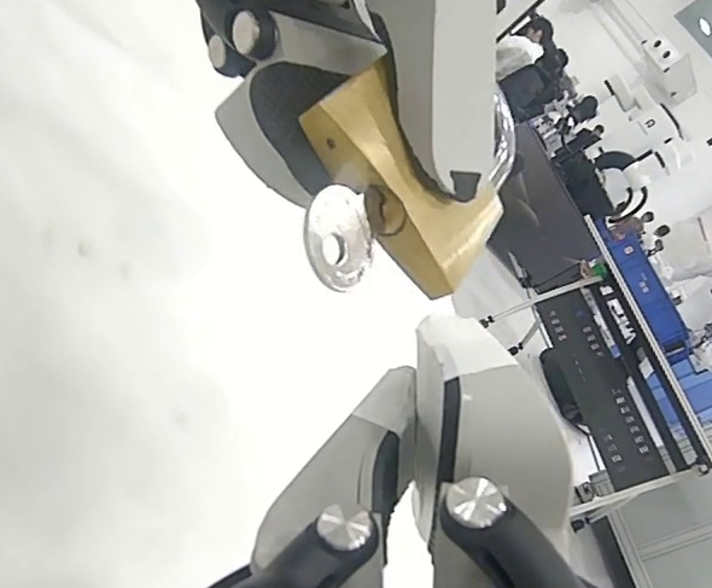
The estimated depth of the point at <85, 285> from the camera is 224mm.
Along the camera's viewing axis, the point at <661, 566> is 2667mm out.
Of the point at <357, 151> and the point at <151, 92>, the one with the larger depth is the point at <151, 92>.
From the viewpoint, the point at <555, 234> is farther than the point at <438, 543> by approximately 4024mm.
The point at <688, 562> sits 2610mm from the camera.
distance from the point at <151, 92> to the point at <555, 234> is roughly 4099mm
